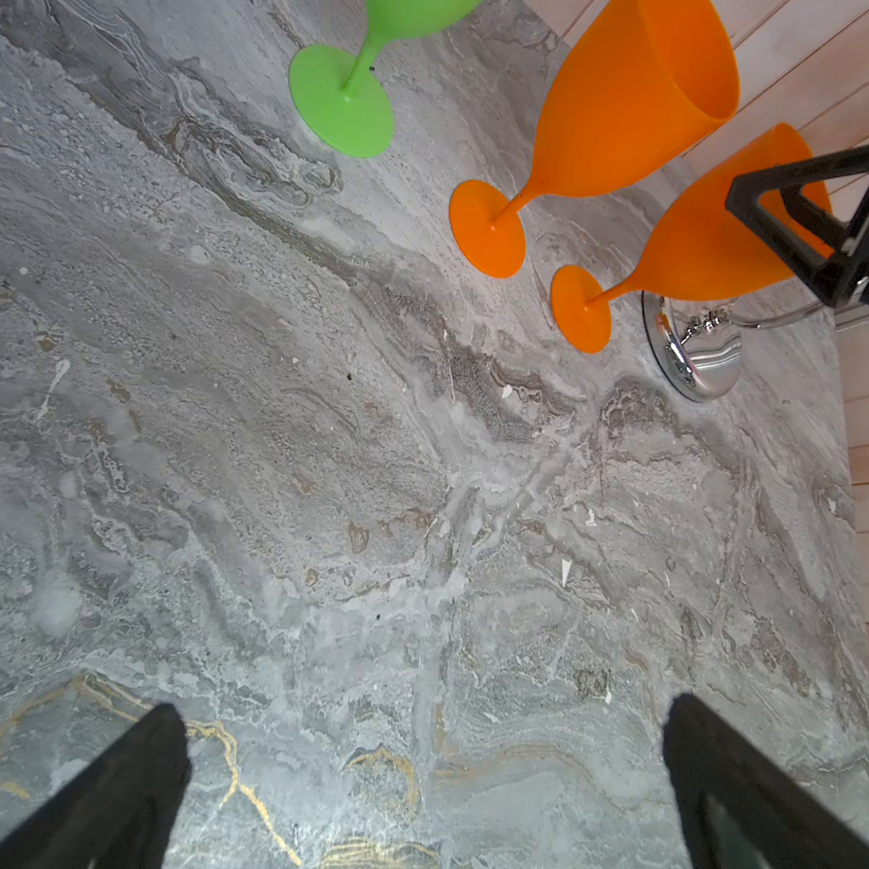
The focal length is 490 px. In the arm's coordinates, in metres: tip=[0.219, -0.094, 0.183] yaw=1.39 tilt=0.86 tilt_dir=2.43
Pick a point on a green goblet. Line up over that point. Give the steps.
Green goblet: at (339, 95)
Going straight down, the gripper lands at: (236, 641)
Gap right in the picture ≈ 0.035 m
Gap up in the picture ≈ 0.321 m
Picture right, in the arm's axes = (cos(yaw), sin(yaw)) = (cos(1.39), sin(1.39)) = (0.180, 0.984)
Picture up, in the arm's axes = (-sin(yaw), cos(yaw)) = (-0.984, 0.180)
Move = gap right × picture right + gap up × picture up = 0.035 × (0.180, 0.984) + 0.321 × (-0.984, 0.180) = (-0.310, 0.092) m
Target = tip + move = (0.219, -0.094) + (-0.310, 0.092) = (-0.091, -0.002) m
Distance to move = √((-0.310)² + 0.092²) = 0.323 m
Lined up already (within 0.02 m)? 0.323 ≥ 0.02, so no
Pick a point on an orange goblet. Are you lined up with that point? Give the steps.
Orange goblet: at (643, 92)
Going straight down, the gripper lands at: (236, 641)
Gap right in the picture ≈ 0.133 m
Gap up in the picture ≈ 0.237 m
Picture right, in the arm's axes = (cos(yaw), sin(yaw)) = (cos(1.39), sin(1.39)) = (0.180, 0.984)
Picture up, in the arm's axes = (-sin(yaw), cos(yaw)) = (-0.984, 0.180)
Move = gap right × picture right + gap up × picture up = 0.133 × (0.180, 0.984) + 0.237 × (-0.984, 0.180) = (-0.209, 0.174) m
Target = tip + move = (0.219, -0.094) + (-0.209, 0.174) = (0.010, 0.080) m
Distance to move = √((-0.209)² + 0.174²) = 0.272 m
Lined up (within 0.02 m)? 0.272 ≥ 0.02, so no
